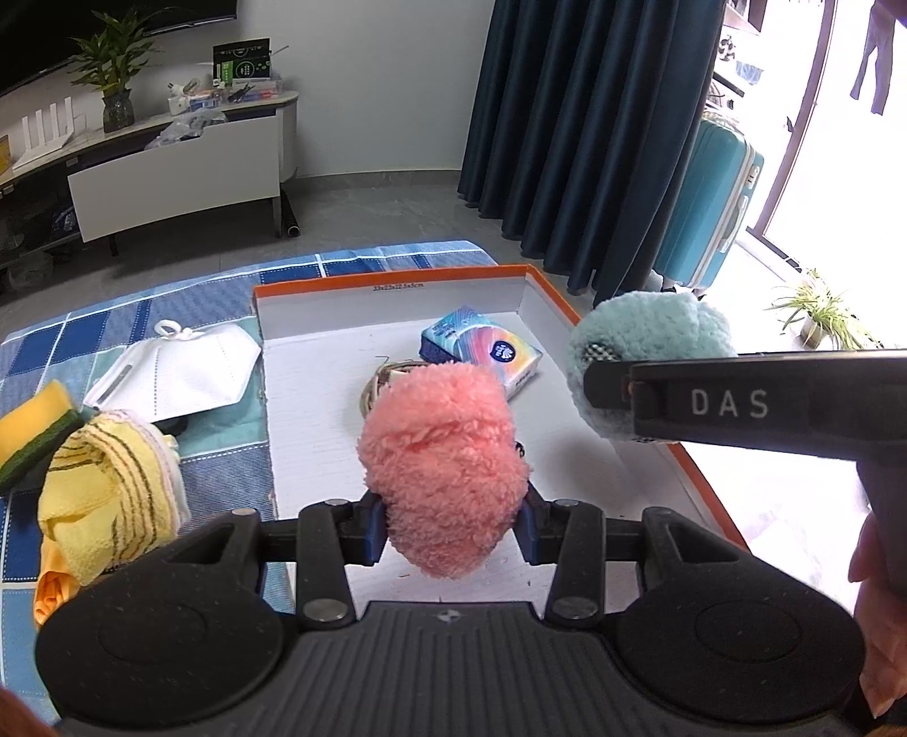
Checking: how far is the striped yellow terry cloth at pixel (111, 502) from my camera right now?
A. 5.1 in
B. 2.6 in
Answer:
A. 5.1 in
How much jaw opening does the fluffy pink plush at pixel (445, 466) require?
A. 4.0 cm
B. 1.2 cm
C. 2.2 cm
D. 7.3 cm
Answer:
A. 4.0 cm
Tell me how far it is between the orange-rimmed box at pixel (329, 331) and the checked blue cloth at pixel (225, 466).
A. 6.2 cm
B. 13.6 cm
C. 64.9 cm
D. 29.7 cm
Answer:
B. 13.6 cm
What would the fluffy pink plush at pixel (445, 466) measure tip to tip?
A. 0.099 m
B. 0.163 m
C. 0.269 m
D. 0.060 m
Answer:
D. 0.060 m
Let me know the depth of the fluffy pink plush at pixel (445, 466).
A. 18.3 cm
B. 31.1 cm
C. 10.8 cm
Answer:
C. 10.8 cm
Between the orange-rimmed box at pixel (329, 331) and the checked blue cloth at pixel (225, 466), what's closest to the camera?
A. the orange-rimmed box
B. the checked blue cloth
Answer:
B. the checked blue cloth
